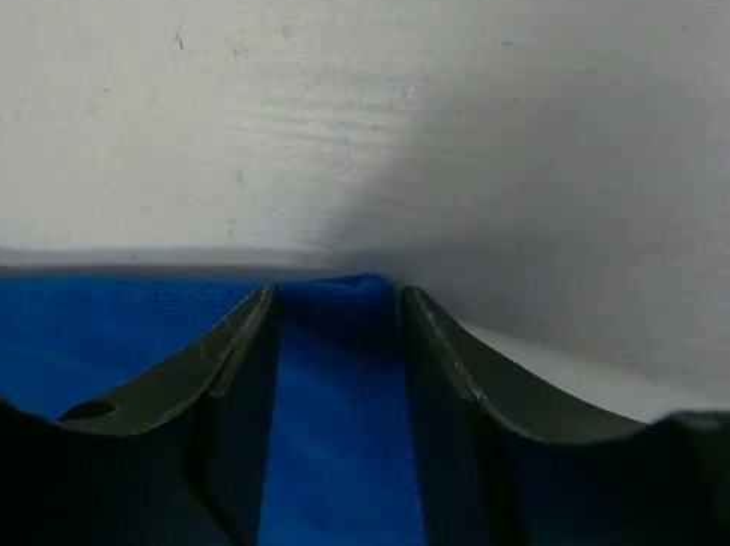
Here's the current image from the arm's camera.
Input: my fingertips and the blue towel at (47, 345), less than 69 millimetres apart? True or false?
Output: False.
